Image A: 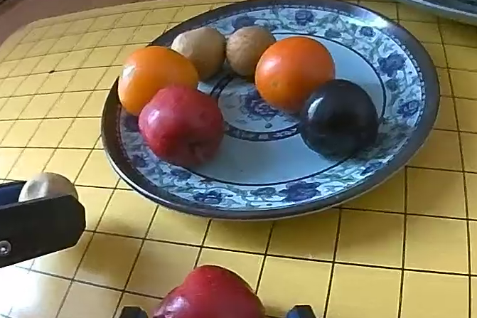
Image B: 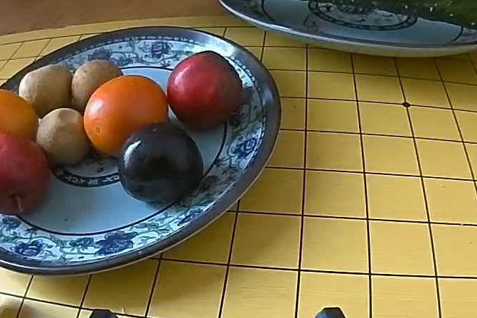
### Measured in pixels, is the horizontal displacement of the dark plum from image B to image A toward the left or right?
Right.

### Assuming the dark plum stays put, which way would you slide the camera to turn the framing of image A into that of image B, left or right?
Right.

